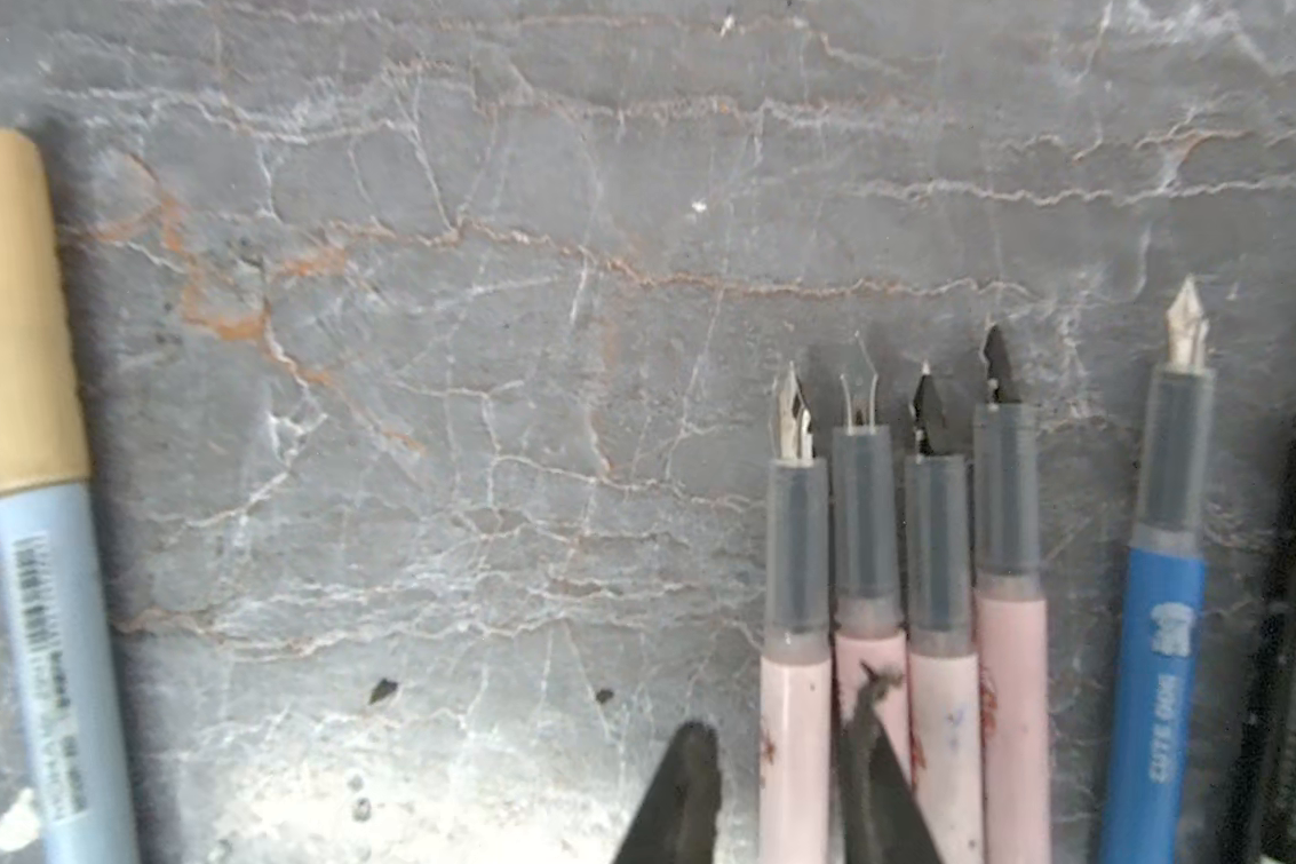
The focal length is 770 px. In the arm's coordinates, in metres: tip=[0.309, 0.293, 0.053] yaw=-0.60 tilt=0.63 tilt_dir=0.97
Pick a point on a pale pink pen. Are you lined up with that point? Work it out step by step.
Pale pink pen: at (795, 688)
Going straight down, the gripper lands at: (770, 701)
Gap right in the image ~ 0.003 m
Gap up in the image ~ 0.002 m
Image right, in the arm's axes = (cos(yaw), sin(yaw)) = (cos(-0.60), sin(-0.60)) = (0.825, -0.565)
Image up, in the arm's axes = (-sin(yaw), cos(yaw)) = (0.565, 0.825)
Move = gap right * image right + gap up * image up = 0.003 * (0.825, -0.565) + 0.002 * (0.565, 0.825) = (0.004, 0.000) m
Goal = tip + move = (0.309, 0.293) + (0.004, 0.000) = (0.313, 0.293) m
Distance to move = sqrt(0.004**2 + 0.000**2) = 0.004 m
Lined up (within 0.02 m)? 0.004 < 0.02, so yes
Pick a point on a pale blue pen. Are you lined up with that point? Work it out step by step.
Pale blue pen: at (46, 619)
Going straight down, the gripper lands at: (770, 701)
Gap right in the image ~ -0.117 m
Gap up in the image ~ 0.012 m
Image right, in the arm's axes = (cos(yaw), sin(yaw)) = (cos(-0.60), sin(-0.60)) = (0.825, -0.565)
Image up, in the arm's axes = (-sin(yaw), cos(yaw)) = (0.565, 0.825)
Move = gap right * image right + gap up * image up = -0.117 * (0.825, -0.565) + 0.012 * (0.565, 0.825) = (-0.090, 0.076) m
Goal = tip + move = (0.309, 0.293) + (-0.090, 0.076) = (0.219, 0.369) m
Distance to move = sqrt((-0.090)**2 + 0.076**2) = 0.118 m
Lined up (within 0.02 m)? 0.118 >= 0.02, so no
